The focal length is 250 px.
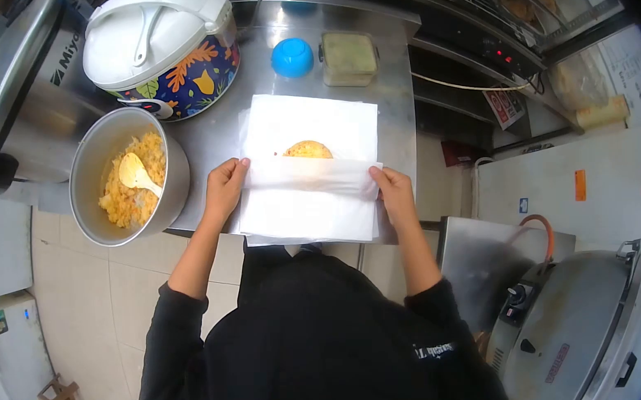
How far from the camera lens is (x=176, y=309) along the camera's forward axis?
1.053 ft

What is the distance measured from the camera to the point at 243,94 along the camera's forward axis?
0.47m

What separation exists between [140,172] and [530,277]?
908mm

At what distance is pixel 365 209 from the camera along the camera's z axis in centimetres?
47.6

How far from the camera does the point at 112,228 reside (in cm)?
37.7

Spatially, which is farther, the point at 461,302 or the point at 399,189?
the point at 461,302

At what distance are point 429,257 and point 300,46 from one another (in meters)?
0.45

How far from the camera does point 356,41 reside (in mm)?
431

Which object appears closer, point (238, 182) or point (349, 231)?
point (238, 182)

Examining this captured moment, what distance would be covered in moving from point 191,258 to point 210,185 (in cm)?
12.2

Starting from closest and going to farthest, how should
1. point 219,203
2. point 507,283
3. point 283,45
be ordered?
1. point 219,203
2. point 283,45
3. point 507,283

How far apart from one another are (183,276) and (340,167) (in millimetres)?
313

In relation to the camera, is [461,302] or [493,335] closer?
[493,335]

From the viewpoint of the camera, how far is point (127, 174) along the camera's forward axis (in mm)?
399

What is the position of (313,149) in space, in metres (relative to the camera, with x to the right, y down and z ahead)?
(-0.011, -0.085, 0.420)

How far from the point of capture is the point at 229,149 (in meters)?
0.46

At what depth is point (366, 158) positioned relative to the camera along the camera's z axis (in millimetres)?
475

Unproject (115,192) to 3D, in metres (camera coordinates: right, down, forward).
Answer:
(-0.418, -0.023, 0.393)

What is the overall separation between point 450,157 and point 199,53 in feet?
5.18

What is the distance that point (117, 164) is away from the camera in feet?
1.33

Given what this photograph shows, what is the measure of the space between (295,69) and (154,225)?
1.356ft

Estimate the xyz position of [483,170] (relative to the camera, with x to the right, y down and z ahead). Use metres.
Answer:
(0.968, -0.188, 1.264)

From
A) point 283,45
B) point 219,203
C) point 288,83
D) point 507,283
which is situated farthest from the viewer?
point 507,283
